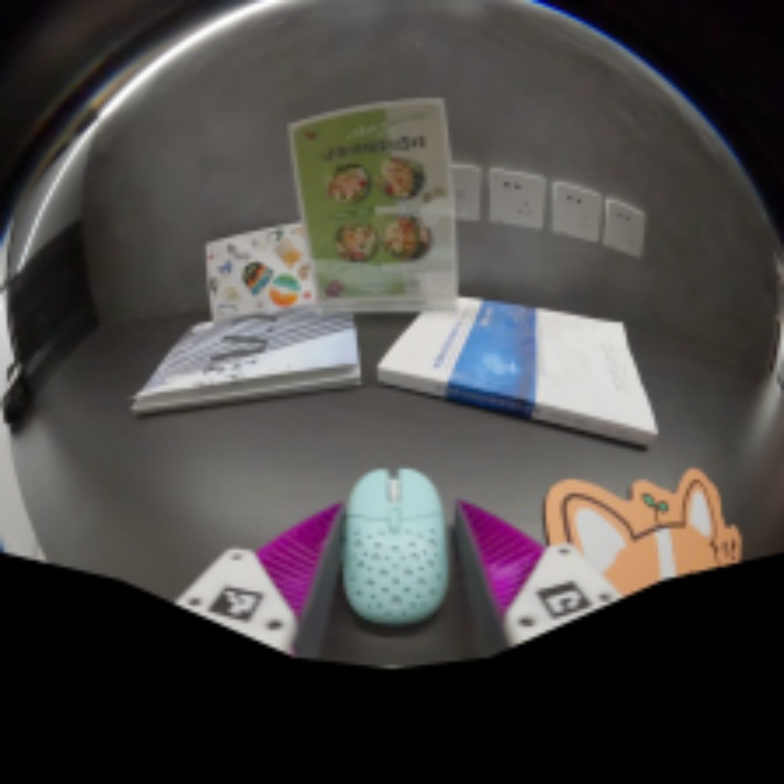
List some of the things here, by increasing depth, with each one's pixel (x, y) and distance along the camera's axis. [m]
1. white and blue book: [526, 362]; 0.305 m
2. green menu sign: [376, 197]; 0.342 m
3. white power outlet: [575, 211]; 0.354 m
4. striped notebook: [288, 351]; 0.360 m
5. white power outlet: [467, 180]; 0.364 m
6. white power outlet: [516, 197]; 0.366 m

